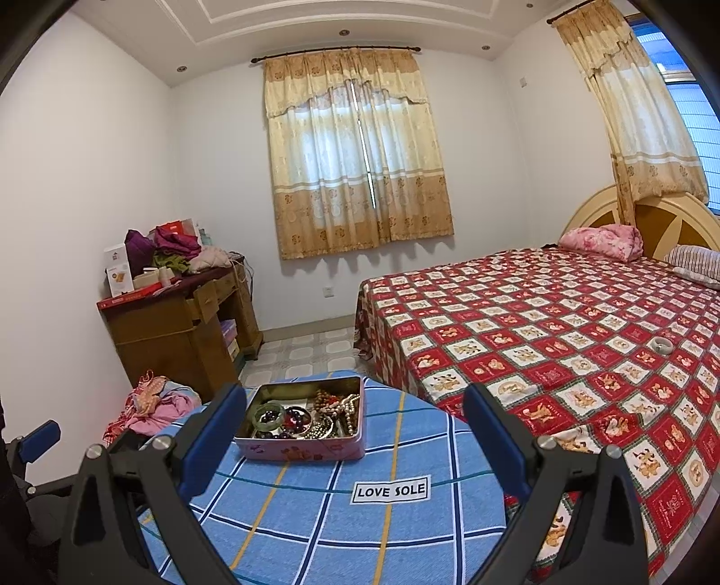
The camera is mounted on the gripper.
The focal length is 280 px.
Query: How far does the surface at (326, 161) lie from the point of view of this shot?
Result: 202.0 centimeters
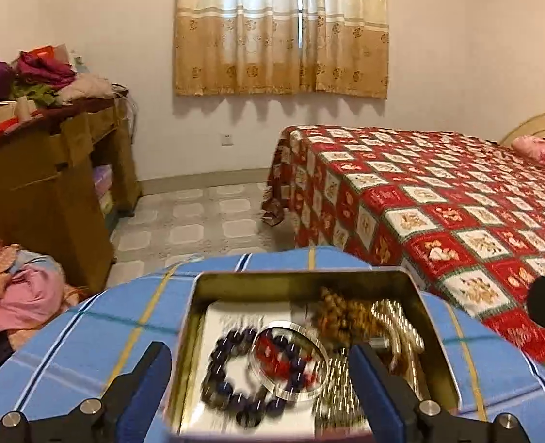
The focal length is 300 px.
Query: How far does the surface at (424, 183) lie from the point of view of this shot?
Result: 64.9 centimeters
